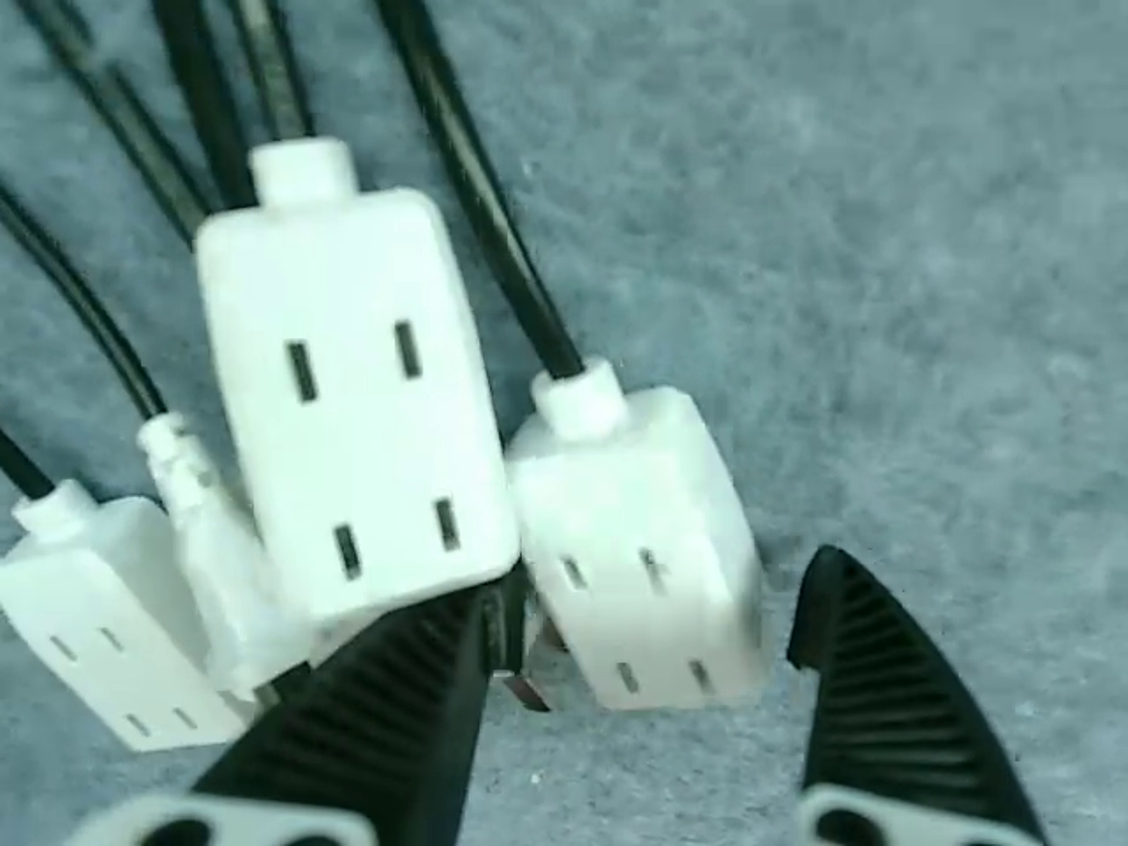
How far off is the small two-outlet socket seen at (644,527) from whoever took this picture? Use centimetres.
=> 10.8
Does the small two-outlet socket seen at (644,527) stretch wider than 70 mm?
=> no
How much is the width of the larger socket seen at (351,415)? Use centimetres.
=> 3.1
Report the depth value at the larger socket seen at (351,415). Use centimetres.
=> 9.6
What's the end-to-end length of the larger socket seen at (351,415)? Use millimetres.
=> 58
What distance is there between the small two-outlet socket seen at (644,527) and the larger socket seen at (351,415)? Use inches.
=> 1.6
